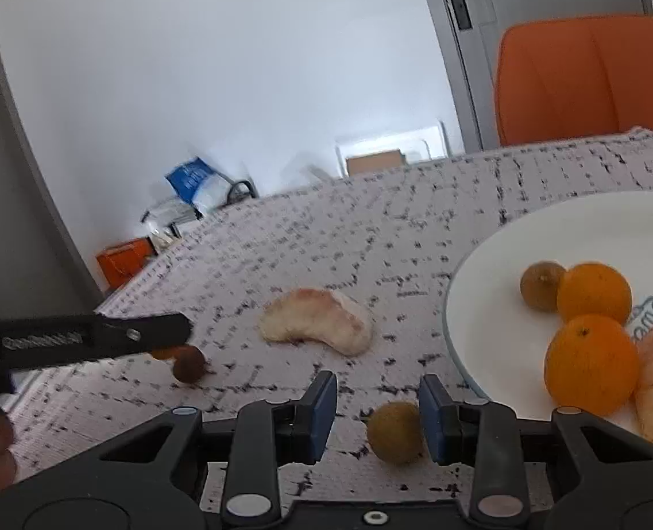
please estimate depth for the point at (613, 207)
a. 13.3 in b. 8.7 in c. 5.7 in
b
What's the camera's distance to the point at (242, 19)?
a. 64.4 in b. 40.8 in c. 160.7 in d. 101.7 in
a
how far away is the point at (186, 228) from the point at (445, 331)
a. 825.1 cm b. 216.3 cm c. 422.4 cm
b
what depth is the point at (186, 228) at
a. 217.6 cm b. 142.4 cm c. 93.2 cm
a
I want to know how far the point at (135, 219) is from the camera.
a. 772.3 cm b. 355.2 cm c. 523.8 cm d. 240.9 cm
d
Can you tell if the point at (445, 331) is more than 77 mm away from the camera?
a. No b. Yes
b
